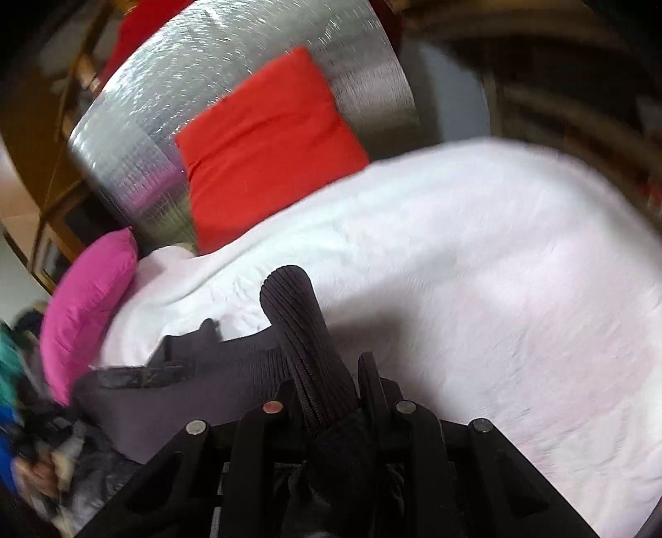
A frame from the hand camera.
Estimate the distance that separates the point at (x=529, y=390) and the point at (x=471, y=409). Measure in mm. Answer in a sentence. Measured point to point, the point at (x=529, y=390) and the point at (x=471, y=409) are 39 mm apart.
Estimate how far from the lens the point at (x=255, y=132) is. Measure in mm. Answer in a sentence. The range from the camera to the point at (x=255, y=132) is 429 mm.
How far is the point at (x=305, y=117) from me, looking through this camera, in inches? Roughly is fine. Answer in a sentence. The range from the camera to the point at (x=305, y=117) is 16 in.
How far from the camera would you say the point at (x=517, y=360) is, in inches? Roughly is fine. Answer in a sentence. The camera is separated from the point at (x=517, y=360) by 5 in.
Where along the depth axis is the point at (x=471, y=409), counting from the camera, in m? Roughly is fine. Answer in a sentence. The camera is separated from the point at (x=471, y=409) by 0.12 m.
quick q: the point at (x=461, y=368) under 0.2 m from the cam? yes
